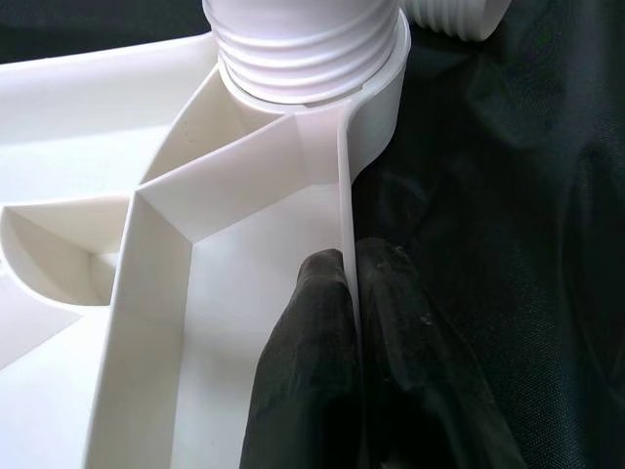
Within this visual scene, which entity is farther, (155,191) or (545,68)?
(545,68)

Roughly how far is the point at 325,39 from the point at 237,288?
0.272 ft

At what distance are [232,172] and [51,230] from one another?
7.7 centimetres

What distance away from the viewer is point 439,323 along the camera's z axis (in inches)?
2.43

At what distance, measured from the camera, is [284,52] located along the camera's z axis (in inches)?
4.07

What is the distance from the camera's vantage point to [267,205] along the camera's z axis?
14.8 cm

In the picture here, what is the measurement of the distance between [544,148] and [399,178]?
6.0cm

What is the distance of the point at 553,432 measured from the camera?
112mm

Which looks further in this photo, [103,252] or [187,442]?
[103,252]

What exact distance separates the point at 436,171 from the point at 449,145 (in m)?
0.015

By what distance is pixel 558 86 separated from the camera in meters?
0.170

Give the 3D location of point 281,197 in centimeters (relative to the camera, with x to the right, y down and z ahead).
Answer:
(-1.3, -1.3, 14.7)

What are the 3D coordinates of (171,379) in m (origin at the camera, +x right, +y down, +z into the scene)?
(-0.045, 0.046, 0.122)

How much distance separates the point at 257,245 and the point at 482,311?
80 millimetres

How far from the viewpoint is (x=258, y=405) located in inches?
2.28

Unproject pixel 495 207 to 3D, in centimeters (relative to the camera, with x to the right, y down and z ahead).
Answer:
(6.7, -0.9, 14.6)

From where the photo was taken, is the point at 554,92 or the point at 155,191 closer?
the point at 155,191

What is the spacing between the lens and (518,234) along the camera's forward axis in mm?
141

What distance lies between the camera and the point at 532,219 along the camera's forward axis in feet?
0.474

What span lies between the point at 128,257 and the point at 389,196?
9.6 centimetres

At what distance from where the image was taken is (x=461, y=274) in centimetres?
13.4
